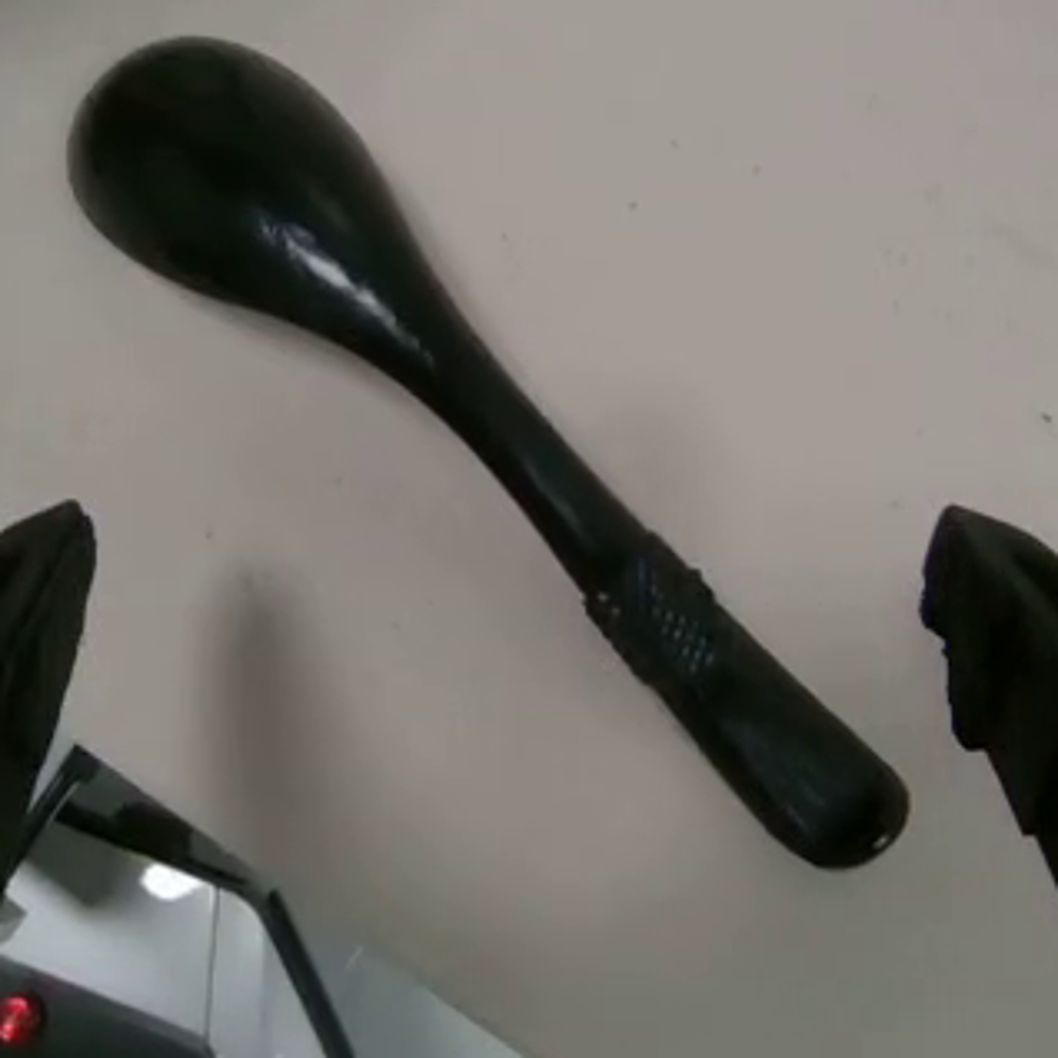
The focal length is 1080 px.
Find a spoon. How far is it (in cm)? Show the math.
Location: (480, 450)
Edges: (109, 73), (907, 788)
Size in the image = sqrt((907 - 109)**2 + (788 - 73)**2) = 1071 px
Physical size ~ 16.1 cm
Depth = focal length * physical size / size in the image = 1080 * 16.1 / 1071 = 16.2 cm
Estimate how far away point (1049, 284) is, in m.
0.182
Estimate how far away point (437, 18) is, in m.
0.189
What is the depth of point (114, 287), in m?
0.176
